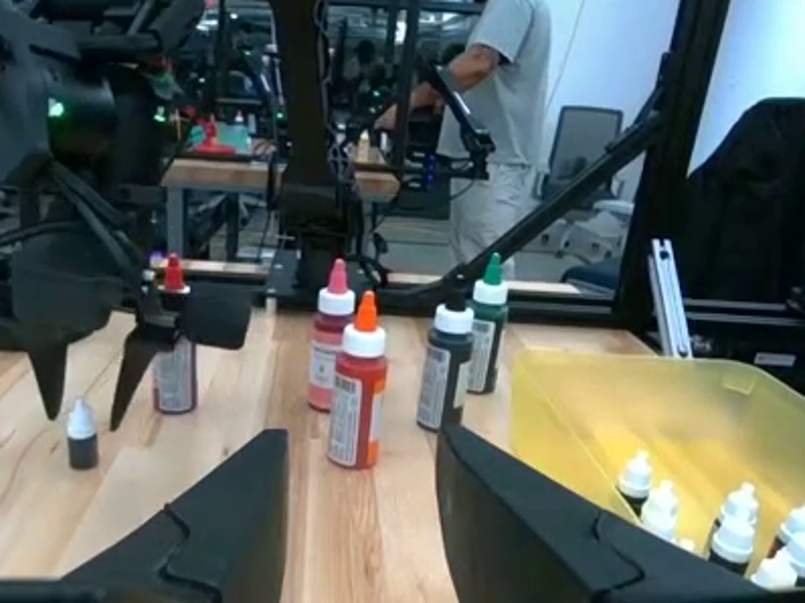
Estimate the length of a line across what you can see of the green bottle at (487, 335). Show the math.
Physical size ≈ 11.8 cm
Edges: (486, 393), (489, 258)
Size in pixels = √((489 - 486)² + (393 - 258)²) = 135 px
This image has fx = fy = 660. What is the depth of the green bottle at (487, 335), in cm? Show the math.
Depth = focal length × physical size / size in pixels = 660 × 11.8 / 135 = 57.7 cm
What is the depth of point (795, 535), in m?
0.333
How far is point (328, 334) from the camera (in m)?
0.501
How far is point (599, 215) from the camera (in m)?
3.917
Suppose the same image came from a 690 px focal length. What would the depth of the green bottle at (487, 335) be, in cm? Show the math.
Depth = focal length × physical size / size in pixels = 690 × 11.8 / 135 = 60.3 cm
